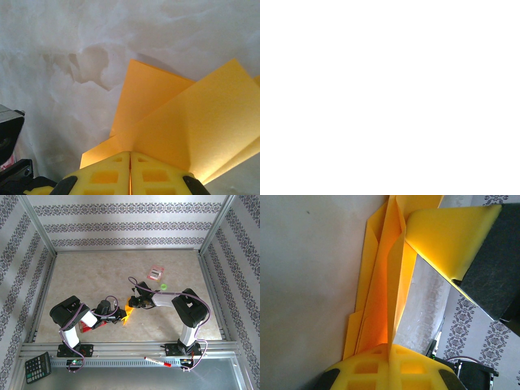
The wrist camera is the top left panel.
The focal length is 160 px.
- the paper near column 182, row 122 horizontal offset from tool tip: 0.9 in to the right.
